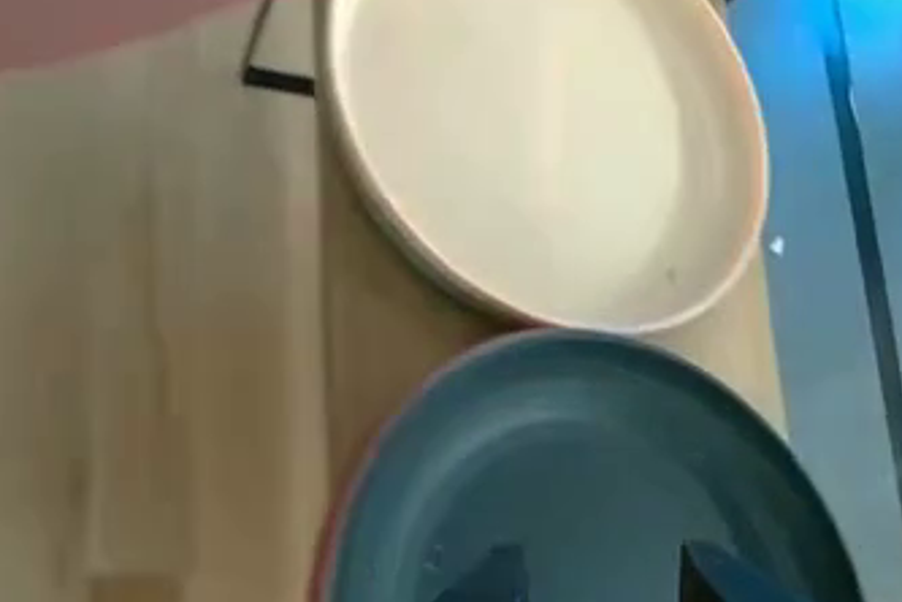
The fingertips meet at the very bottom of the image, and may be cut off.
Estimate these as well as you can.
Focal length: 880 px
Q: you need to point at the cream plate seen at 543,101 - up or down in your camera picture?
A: up
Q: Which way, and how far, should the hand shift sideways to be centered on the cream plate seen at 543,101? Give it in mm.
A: left by 4
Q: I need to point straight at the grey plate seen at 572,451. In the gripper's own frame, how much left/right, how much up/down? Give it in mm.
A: right by 4, then down by 53
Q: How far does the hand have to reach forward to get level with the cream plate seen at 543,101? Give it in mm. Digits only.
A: 282
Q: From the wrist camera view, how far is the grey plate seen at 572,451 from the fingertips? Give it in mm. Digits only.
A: 178
